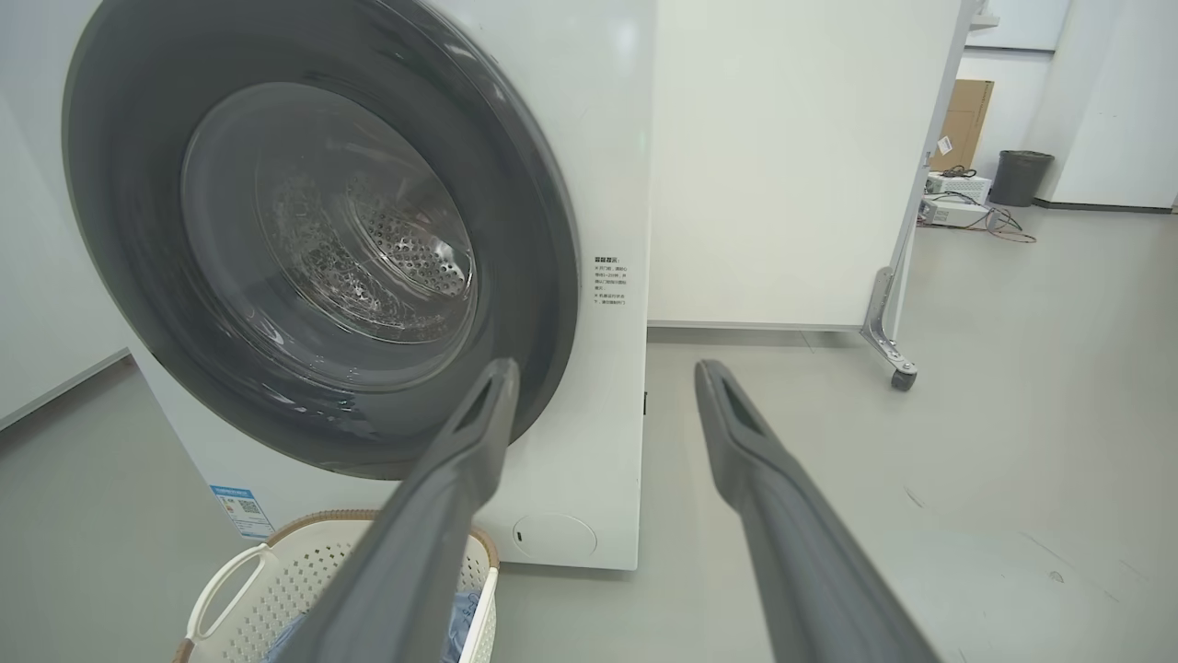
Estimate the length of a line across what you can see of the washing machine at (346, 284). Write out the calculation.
True span ≈ 51.4 cm
Opposite edges: (105, 284), (645, 284)
Span in the image = 645 − 105 = 540 px
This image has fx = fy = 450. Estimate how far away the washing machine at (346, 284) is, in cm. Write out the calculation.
Distance = focal length × true span / span in the image = 450 × 51.4 / 540 = 42.8 cm
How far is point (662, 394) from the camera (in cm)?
101.0
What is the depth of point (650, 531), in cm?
69.5
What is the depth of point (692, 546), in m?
0.670
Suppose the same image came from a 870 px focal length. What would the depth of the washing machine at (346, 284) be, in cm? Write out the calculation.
Distance = focal length × true span / span in the image = 870 × 51.4 / 540 = 82.8 cm
